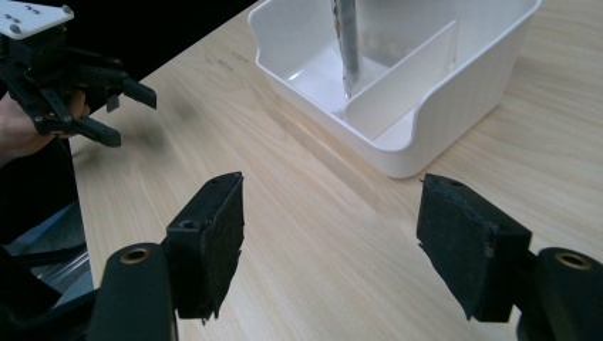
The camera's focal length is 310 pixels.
Input: Under 50 centimeters from the camera, the divider at pixel (398, 78)?
Output: yes
Input: What's the distance to the bin at pixel (455, 105) from the camera position, in centimeters?
Output: around 20.5 centimeters
Input: By how much does the camera's distance to the spot at pixel (434, 40) exceed its distance to the spot at pixel (407, 327), in centimeters?
Output: around 5.8 centimeters
Input: Of the spot at pixel (561, 44) and the spot at pixel (546, 131), which one is farther from the camera?
Output: the spot at pixel (561, 44)
Input: the depth at the bag at pixel (347, 50), in centimeters?
Output: around 23.6 centimeters
Input: The spot at pixel (411, 191) — depth, in centimeters?
Output: around 24.5 centimeters
Input: Length of the straight line joining the bin at pixel (455, 105) and the spot at pixel (407, 327), in centimeters?
Output: around 14.7 centimeters
